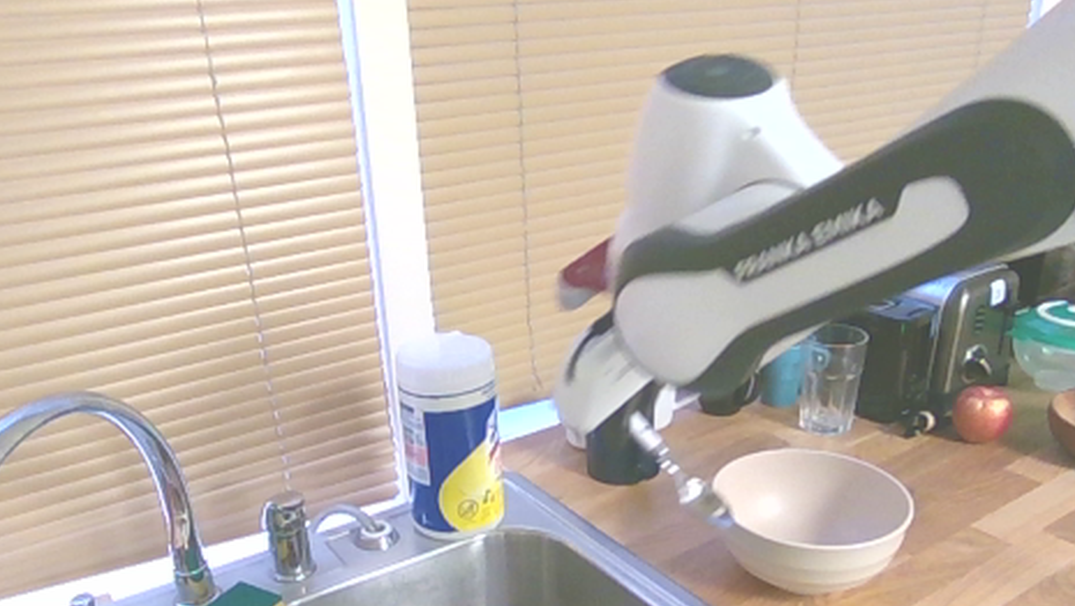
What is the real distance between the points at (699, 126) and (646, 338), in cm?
12.7
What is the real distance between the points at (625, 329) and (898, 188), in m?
0.271
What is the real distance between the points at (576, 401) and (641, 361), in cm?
6.6
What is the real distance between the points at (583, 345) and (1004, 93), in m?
0.301
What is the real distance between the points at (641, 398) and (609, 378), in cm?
10.9
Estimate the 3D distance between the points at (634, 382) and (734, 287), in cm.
22.6
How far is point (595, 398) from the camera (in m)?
0.645
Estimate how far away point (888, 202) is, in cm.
40.0
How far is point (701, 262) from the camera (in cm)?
48.0
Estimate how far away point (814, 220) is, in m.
0.430
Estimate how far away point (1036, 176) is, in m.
0.361
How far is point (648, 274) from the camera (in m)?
0.515
